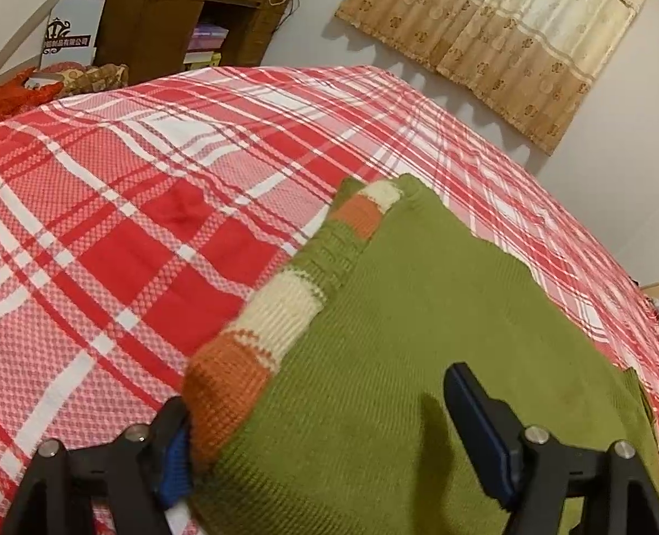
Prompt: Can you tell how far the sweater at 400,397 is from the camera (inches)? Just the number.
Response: 4.3

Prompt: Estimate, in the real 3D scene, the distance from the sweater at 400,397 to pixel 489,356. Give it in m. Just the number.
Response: 0.084

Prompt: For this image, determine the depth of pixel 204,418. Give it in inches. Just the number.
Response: 3.1

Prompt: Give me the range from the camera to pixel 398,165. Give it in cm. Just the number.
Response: 32.3

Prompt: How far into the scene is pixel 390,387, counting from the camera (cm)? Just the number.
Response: 11.1

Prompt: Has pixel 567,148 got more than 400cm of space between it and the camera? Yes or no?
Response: No.

